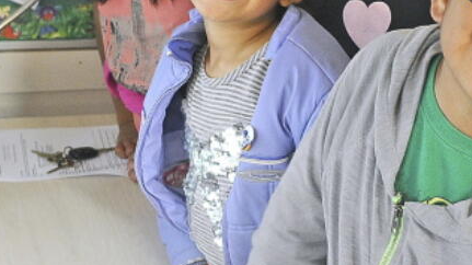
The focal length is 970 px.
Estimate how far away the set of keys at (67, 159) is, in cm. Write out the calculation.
Edges: (39, 157), (110, 150)
Real span ≈ 12.8 cm
Span in the image = √((110 − 39)² + (157 − 150)²) = 71 px
Distance from the camera = focal length × real span ÷ span in the image = 970 × 12.8 ÷ 71 = 174.9 cm
